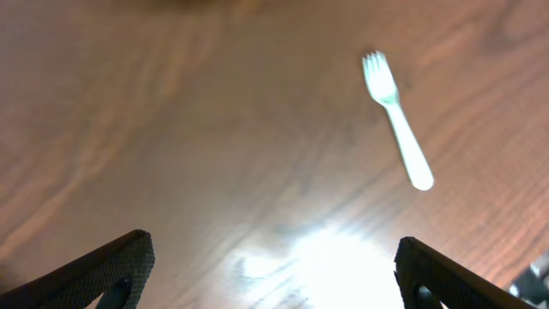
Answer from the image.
sideways offset the fork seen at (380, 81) vs gripper
I need it in m. Positive means right. +0.116
Along the tool's pointing axis, how far past the tip is the fork (m)? 0.234
Gripper-frame vertical error to the fork (m)? Use signs: + is down. -0.017
